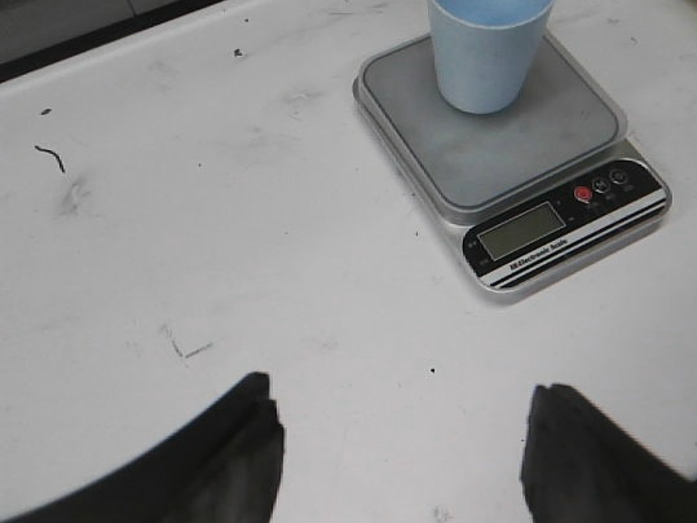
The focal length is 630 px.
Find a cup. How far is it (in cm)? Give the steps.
Pixel: (484, 35)
Edges: (435, 55), (534, 55)
Apparent size = 534 - 435 = 99 px
Actual size ≈ 6.0 cm
Distance = focal length × actual size / apparent size = 630 × 6.0 / 99 = 38.2 cm
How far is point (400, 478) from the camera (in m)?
0.352
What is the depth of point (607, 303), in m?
0.402
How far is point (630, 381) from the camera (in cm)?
37.8
